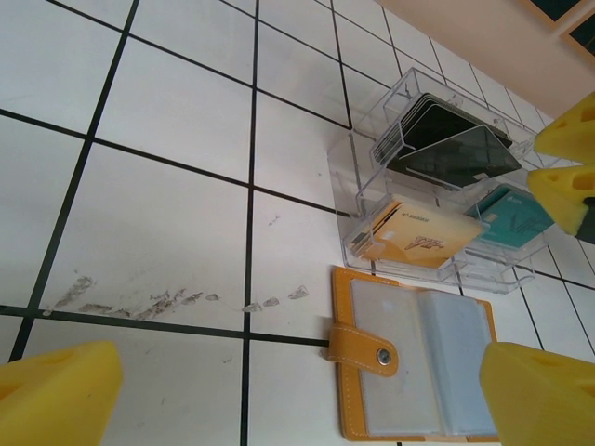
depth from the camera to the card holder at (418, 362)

23.9 cm.

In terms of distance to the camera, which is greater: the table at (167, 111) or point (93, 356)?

The table at (167, 111).

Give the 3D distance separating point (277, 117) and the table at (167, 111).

9.0 cm.

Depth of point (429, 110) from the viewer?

22.6 cm.

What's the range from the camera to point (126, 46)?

24.9 cm.

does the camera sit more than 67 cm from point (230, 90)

No.

